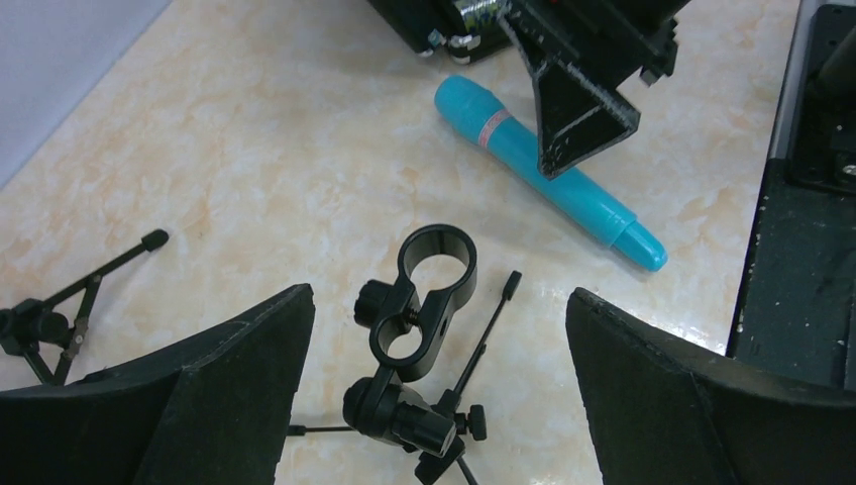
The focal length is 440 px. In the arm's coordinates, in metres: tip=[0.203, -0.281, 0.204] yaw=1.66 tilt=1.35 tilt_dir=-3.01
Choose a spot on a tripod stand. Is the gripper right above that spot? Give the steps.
Tripod stand: pixel (33, 323)
Going straight down, the gripper lands at: (439, 306)
Error right in the image ~ -0.321 m
Error up in the image ~ 0.039 m (measured in the arm's xy plane; from this camera angle, the point appears below the landing spot)
Image right, in the arm's axes = (cos(yaw), sin(yaw)) = (cos(1.66), sin(1.66)) = (-0.089, 0.996)
Image up, in the arm's axes = (-sin(yaw), cos(yaw)) = (-0.996, -0.089)
Move = error right * image right + error up * image up = -0.321 * (-0.089, 0.996) + 0.039 * (-0.996, -0.089) = (-0.010, -0.323) m
Target = tip + move = (0.203, -0.281) + (-0.010, -0.323) = (0.193, -0.604) m
Length of the move = sqrt((-0.010)**2 + (-0.323)**2) = 0.323 m
Lined up (within 0.02 m)? 0.323 >= 0.02, so no
